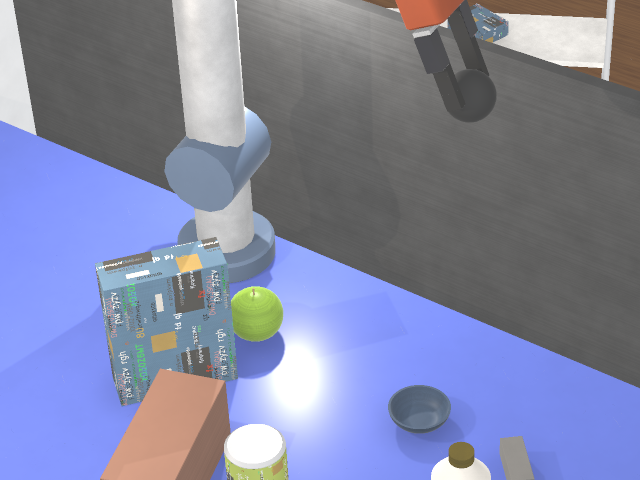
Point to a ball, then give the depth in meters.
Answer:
[475, 95], 2.077 meters

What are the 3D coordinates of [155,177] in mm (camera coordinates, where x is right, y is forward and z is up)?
(-282, 2910, 107)

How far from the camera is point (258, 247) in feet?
7.943

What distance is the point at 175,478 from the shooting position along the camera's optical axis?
1988 mm

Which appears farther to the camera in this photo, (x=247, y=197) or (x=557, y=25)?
(x=557, y=25)

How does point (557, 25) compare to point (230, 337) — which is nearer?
point (230, 337)

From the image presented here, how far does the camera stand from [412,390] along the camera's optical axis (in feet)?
7.226

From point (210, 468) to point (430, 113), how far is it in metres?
0.640

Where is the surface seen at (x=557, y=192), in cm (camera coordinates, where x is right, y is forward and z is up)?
(33.2, 237.3, 6.6)

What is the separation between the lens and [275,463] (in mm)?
1995

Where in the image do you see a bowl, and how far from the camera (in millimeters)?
(419, 408), 2199 millimeters

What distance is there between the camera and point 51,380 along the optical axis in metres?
2.273

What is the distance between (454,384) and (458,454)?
0.298 metres

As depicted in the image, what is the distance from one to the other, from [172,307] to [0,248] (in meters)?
0.454

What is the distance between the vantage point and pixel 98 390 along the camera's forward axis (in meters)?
2.254

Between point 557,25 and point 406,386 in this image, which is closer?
point 406,386

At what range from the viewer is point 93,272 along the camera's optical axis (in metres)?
2.447

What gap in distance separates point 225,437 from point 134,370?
15.2 cm

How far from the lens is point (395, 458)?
2136mm
